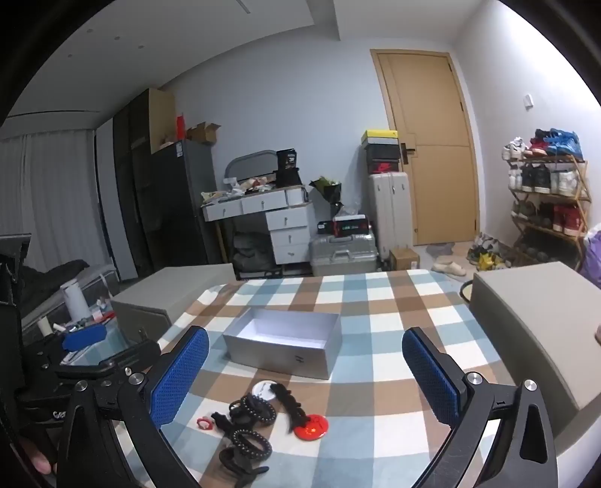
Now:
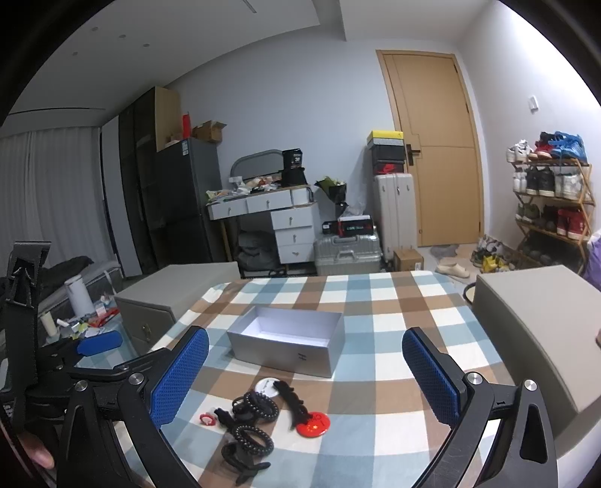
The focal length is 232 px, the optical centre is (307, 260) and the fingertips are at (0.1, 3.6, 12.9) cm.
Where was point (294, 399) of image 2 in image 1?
[292, 402]
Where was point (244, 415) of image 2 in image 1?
[242, 419]
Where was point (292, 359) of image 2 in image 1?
[289, 361]
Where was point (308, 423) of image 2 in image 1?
[306, 426]
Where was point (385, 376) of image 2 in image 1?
[383, 377]
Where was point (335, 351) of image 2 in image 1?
[333, 352]
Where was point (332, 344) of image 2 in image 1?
[329, 346]
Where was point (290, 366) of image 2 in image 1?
[287, 368]
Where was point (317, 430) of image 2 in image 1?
[315, 433]
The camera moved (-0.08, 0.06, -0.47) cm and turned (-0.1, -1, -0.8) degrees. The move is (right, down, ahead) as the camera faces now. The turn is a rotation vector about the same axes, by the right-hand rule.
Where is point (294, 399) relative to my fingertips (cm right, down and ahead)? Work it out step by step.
Same point in image 1: (292, 402)
Lens distortion: too large to triangulate
Estimated depth ≈ 27.4 cm
Right of the camera ≈ -1.7 cm
Down from the camera ≈ 18.9 cm
From the fingertips = (right, down, depth) - fingertips = (-1.7, 18.9, 27.4) - (0.1, 3.6, 12.9) = (-1.8, 15.3, 14.5) cm
Would closing now pinch that exact spot? no
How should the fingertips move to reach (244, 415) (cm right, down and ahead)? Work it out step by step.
Same point in image 1: (242, 419)
Lens distortion: too large to triangulate
Estimated depth ≈ 23.8 cm
Right of the camera ≈ -7.9 cm
Down from the camera ≈ 19.5 cm
From the fingertips = (right, down, depth) - fingertips = (-7.9, 19.5, 23.8) - (0.1, 3.6, 12.9) = (-8.0, 15.9, 10.9) cm
Would closing now pinch that exact spot? no
